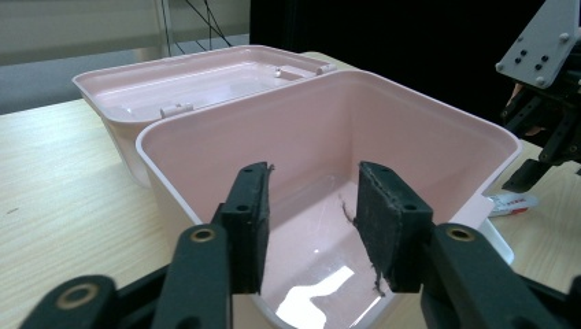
Question: How far off is the surface at (x=343, y=122) from whoever took this picture? Tell me briefly.
Answer: Close to 314 millimeters.

Question: Which is at a greater distance from the camera, the surface at (x=63, y=198) or the surface at (x=44, y=36)? Tell me briefly.
Answer: The surface at (x=44, y=36) is deeper.

Question: Estimate the distance from the camera to the box at pixel (x=329, y=137). Tell me briefly.
Answer: I'd say 319 millimeters.

Question: Given the surface at (x=65, y=39) and the surface at (x=451, y=241), return the one closer to the camera. Tell me briefly.
Answer: Pretty sure it's the surface at (x=451, y=241).

Question: Under 700 millimeters from the camera, the surface at (x=402, y=165)?
Answer: Yes

Question: Calculate the distance from the box at pixel (x=329, y=137) to the surface at (x=343, y=122). Tell me briefly.
Answer: Close to 21 millimeters.

